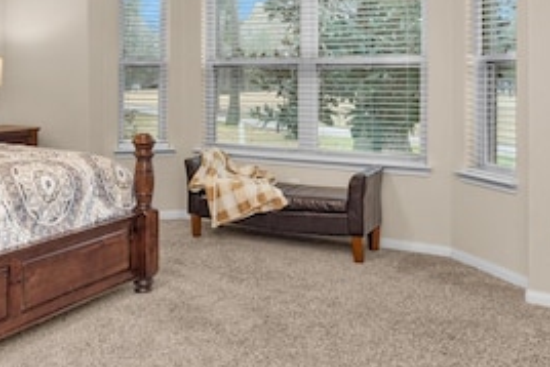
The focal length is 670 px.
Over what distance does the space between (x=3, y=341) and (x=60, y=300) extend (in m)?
0.32

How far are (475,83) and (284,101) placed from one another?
1.45 meters

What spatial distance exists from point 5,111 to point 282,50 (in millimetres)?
2466

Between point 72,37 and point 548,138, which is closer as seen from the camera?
point 548,138

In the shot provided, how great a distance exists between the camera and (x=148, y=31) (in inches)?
215

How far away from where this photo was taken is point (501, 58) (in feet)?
14.4

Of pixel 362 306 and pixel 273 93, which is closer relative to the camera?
pixel 362 306

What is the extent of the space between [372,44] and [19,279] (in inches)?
124

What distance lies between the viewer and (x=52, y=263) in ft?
10.2

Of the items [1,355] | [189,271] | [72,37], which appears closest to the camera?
[1,355]

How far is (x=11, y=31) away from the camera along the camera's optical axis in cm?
542

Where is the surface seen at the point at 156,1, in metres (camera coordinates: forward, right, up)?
(5.44, -1.00, 1.55)

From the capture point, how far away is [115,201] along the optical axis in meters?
3.59

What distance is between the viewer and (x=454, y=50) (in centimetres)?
473

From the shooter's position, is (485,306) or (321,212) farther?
(321,212)

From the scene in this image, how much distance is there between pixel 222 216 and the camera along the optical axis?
489 centimetres

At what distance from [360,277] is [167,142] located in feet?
7.03

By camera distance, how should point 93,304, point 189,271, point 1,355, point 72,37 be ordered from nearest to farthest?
point 1,355, point 93,304, point 189,271, point 72,37

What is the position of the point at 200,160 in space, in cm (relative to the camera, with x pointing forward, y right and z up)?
(521, -60, 18)

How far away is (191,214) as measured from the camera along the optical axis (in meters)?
5.11

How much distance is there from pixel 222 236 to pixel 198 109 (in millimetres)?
1141

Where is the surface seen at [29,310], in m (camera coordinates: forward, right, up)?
(3.01, -1.13, -0.58)

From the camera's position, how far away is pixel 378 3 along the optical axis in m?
4.95
